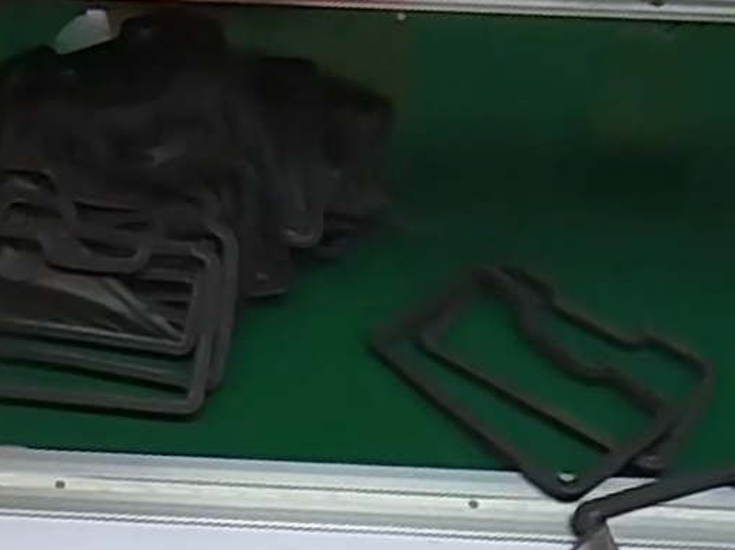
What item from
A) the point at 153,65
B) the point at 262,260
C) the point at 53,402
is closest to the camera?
the point at 53,402

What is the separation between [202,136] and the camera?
58.5cm

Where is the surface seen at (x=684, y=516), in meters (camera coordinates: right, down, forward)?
(0.158, 0.123, 0.535)

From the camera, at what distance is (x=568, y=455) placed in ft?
1.75

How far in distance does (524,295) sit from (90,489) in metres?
0.29

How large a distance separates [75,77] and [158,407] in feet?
0.87

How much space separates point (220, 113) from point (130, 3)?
1.251 feet

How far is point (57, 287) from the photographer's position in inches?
21.87

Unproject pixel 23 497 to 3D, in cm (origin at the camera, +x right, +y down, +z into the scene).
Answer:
(-17.4, 11.3, 48.6)

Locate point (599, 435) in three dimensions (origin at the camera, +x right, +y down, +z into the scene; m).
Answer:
(0.119, 0.084, 0.545)

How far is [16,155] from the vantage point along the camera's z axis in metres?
0.58

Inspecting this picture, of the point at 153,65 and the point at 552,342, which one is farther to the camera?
the point at 153,65

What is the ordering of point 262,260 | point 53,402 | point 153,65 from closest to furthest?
point 53,402 < point 262,260 < point 153,65

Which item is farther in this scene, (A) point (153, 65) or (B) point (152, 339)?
(A) point (153, 65)

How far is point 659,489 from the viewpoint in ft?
1.72

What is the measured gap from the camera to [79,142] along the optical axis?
0.58m

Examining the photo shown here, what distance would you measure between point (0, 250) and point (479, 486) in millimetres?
296

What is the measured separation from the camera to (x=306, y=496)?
499mm

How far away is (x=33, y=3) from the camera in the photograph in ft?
2.83

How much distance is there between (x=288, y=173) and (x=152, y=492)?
8.61 inches

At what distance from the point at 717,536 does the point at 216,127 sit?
342mm

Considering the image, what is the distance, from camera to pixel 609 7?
3.057ft
